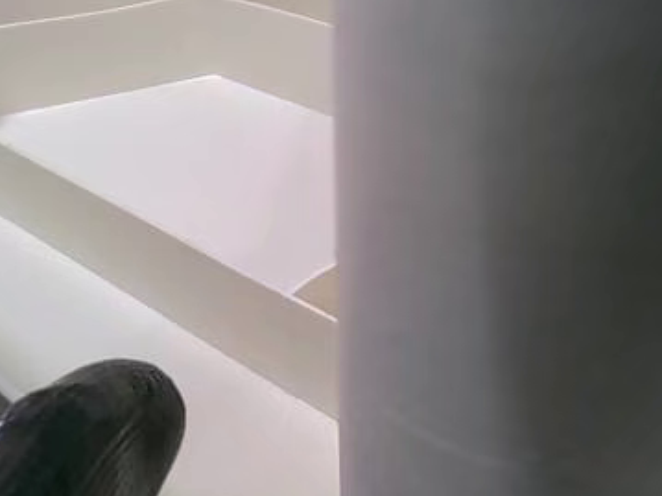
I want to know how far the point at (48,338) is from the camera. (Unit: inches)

Around 6.1 in

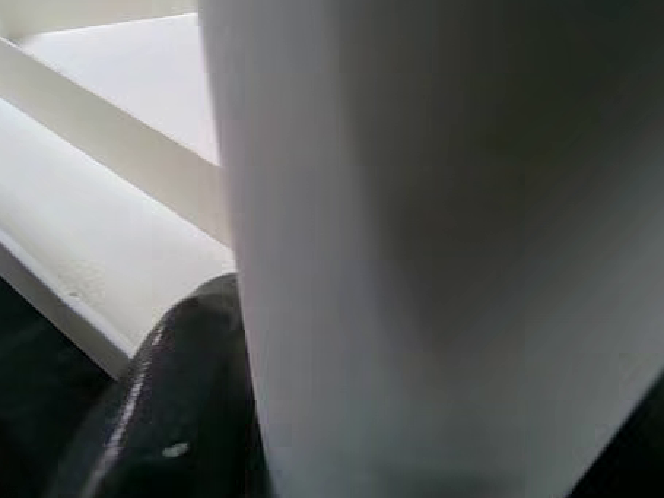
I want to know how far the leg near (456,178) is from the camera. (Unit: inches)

Around 1.9 in

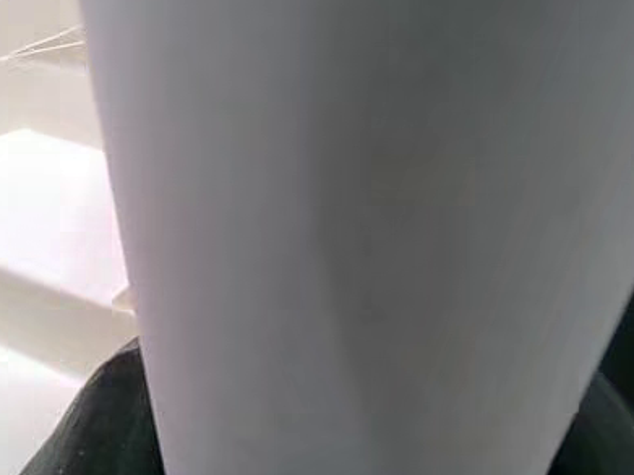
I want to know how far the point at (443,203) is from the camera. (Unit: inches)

Around 1.9 in

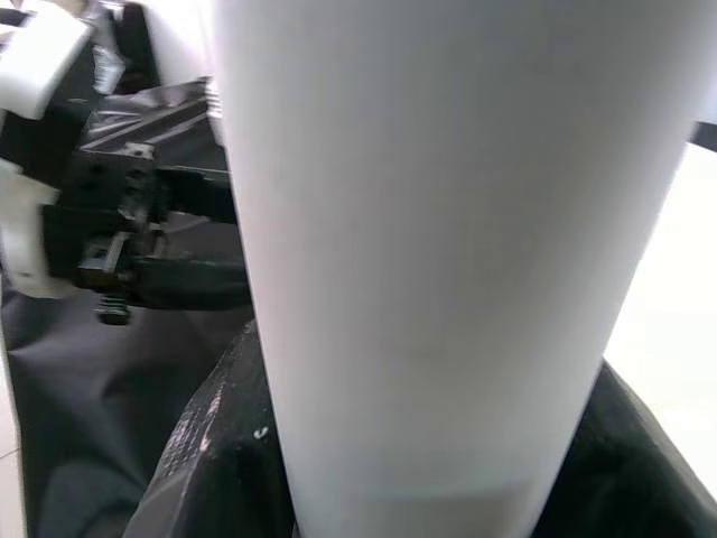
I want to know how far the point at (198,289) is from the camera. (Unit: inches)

Around 6.7 in

